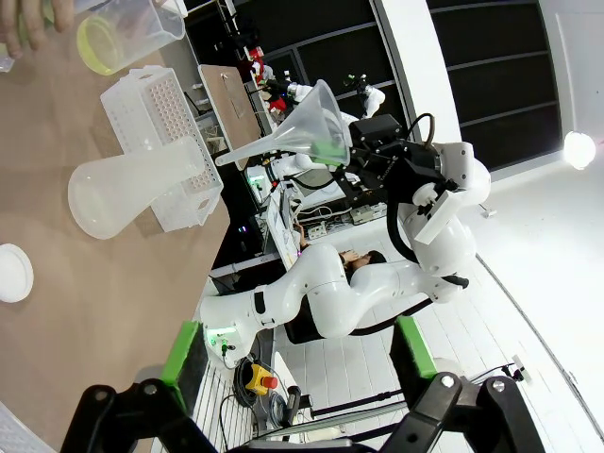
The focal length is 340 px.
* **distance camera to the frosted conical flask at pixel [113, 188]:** 0.35m
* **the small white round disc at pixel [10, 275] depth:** 0.23m
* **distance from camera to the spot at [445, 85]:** 3.93m
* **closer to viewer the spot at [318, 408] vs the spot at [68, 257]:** The spot at [68, 257]
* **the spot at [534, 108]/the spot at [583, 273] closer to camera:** The spot at [583, 273]
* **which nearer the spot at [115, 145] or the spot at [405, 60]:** The spot at [115, 145]
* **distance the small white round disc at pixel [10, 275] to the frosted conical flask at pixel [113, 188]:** 0.16m
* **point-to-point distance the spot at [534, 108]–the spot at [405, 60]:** 2.33m
